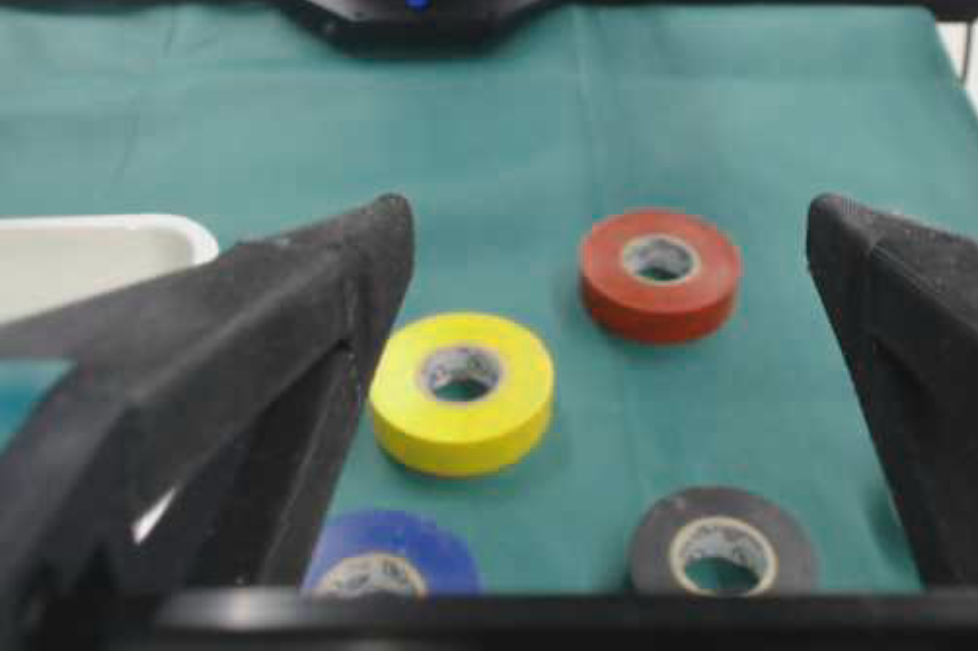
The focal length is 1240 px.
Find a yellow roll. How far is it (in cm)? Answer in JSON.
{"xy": [435, 435], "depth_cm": 47.7}
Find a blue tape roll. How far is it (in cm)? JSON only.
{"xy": [371, 552], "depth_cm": 43.2}
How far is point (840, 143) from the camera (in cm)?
69.8
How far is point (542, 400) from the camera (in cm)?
49.7
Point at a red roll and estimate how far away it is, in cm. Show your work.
Position in the image: (659, 271)
Opposite edges: (581, 276), (739, 276)
Size in pixels = 739 − 581 = 158 px
Actual size ≈ 7.3 cm
Distance = focal length × actual size / size in pixels = 1240 × 7.3 / 158 = 57.3 cm
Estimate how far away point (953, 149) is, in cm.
70.2
